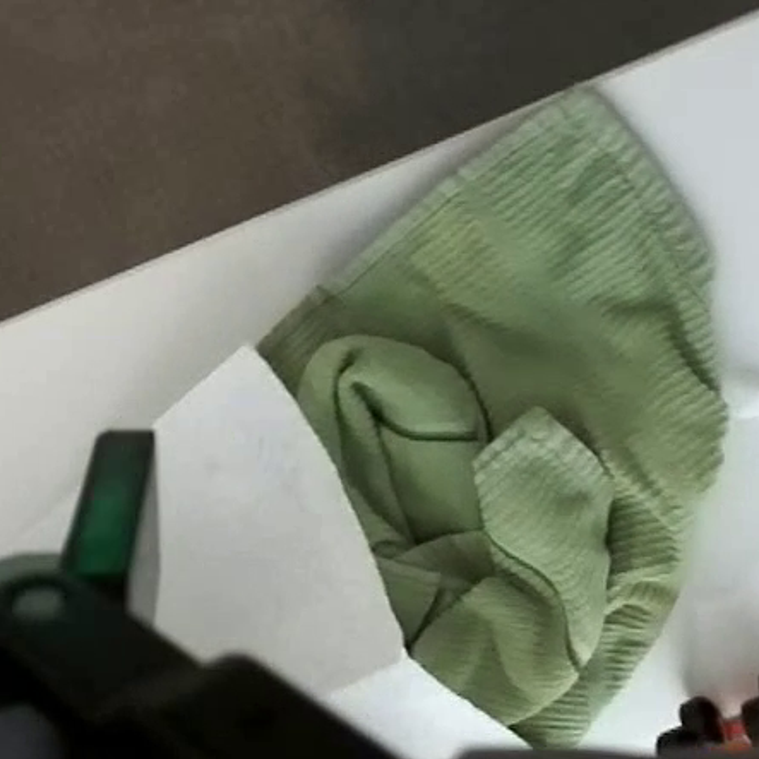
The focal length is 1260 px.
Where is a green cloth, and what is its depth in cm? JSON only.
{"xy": [490, 362], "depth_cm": 57.7}
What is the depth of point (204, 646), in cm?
62.8
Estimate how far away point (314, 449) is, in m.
0.568
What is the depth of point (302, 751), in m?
0.088
